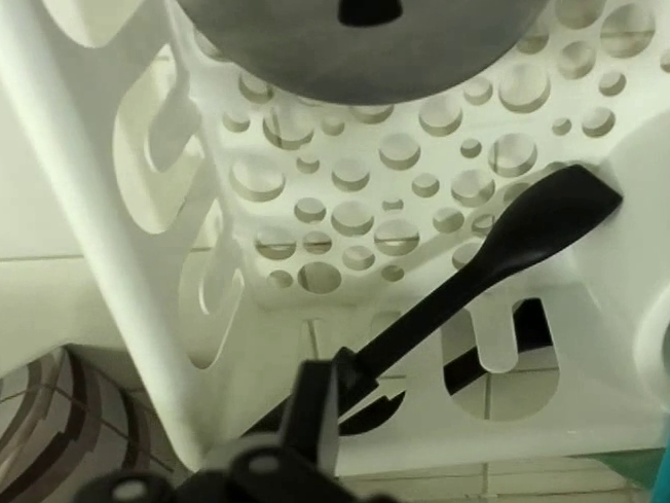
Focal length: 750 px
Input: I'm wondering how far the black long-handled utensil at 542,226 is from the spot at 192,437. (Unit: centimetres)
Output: About 19.7 centimetres.
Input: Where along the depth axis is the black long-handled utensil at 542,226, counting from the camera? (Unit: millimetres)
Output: About 362 millimetres.
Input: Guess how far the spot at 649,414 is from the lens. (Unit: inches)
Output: About 14.1 inches.
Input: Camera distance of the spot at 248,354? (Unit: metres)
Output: About 0.429 metres.
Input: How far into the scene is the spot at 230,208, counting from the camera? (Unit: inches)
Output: About 16.3 inches.
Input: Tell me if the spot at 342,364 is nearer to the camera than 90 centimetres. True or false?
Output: True.
